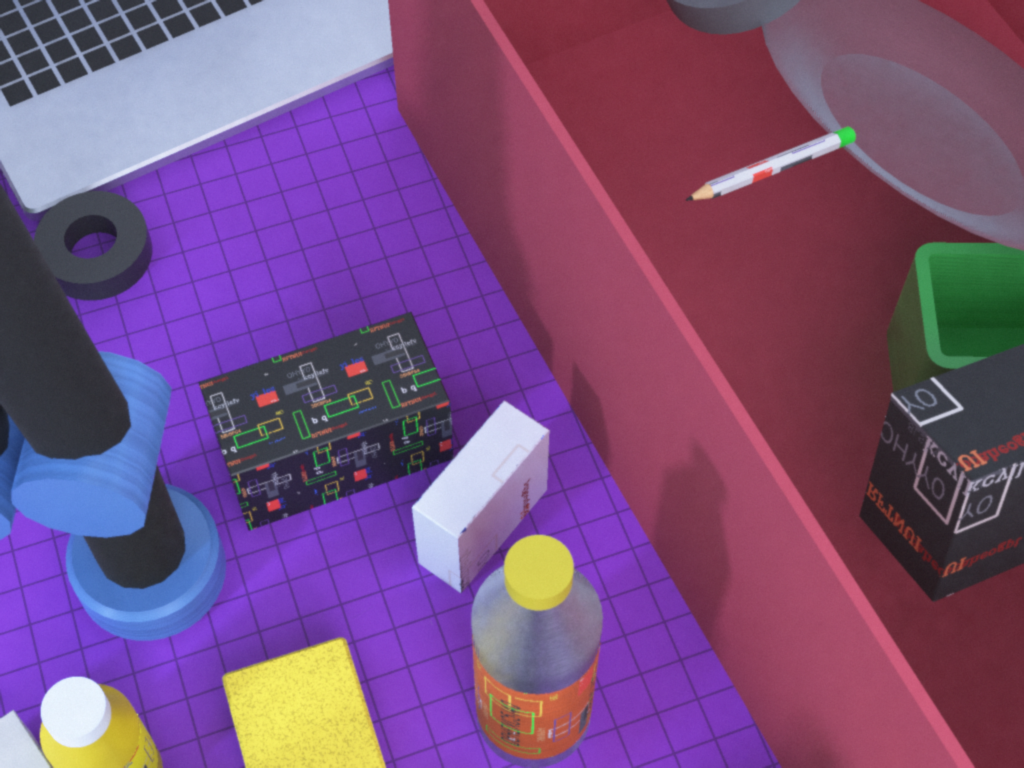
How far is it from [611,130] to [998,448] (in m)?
0.39

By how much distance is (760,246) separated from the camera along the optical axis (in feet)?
3.41

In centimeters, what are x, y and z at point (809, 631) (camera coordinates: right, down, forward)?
(13.3, 11.1, 75.5)

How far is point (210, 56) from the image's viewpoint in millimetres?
1102

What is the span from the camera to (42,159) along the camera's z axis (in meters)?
1.06

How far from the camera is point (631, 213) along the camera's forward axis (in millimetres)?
1051

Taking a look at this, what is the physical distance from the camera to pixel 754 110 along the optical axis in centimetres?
109.1

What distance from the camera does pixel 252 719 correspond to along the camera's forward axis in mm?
856

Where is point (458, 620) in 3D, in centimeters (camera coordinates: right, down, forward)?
(-2.9, 12.9, 92.1)

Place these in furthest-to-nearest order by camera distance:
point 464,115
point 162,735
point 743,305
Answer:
1. point 743,305
2. point 464,115
3. point 162,735

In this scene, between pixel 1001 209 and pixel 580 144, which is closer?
pixel 1001 209

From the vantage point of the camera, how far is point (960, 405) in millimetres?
807

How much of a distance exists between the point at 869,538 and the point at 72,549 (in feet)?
1.43

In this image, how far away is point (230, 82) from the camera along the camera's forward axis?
1.09 meters

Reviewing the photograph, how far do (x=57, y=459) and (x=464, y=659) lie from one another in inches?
10.21

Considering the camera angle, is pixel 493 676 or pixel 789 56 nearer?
pixel 493 676

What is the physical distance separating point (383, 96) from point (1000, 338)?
1.374ft
